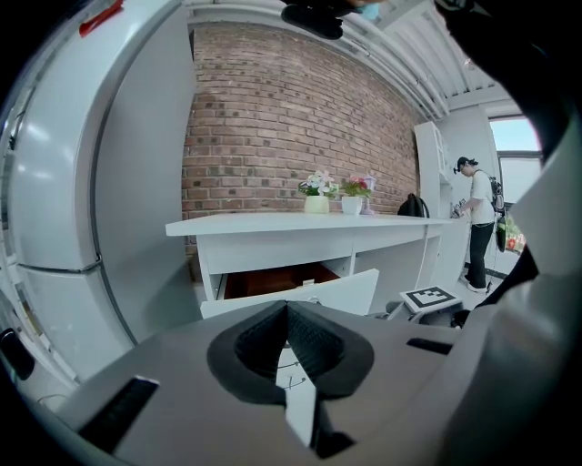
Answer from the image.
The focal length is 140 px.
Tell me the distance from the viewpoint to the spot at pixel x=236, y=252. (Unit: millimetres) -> 217 millimeters.
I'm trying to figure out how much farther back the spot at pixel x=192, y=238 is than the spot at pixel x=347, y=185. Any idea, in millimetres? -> 156 millimeters.
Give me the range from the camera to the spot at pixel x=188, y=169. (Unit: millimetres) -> 597 millimeters.
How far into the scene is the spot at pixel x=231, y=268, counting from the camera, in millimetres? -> 220 millimeters.
